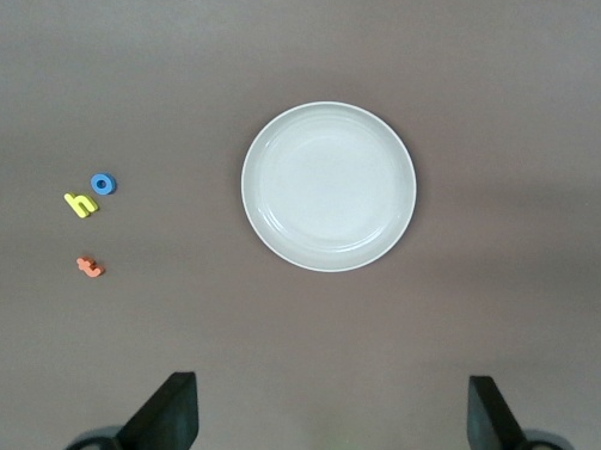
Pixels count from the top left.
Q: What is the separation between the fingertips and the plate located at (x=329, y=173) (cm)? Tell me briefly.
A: The straight-line distance between the gripper tips and the plate located at (x=329, y=173) is 39.5 centimetres.
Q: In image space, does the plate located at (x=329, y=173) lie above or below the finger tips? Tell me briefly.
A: The plate located at (x=329, y=173) appears above the finger tips in the picture.
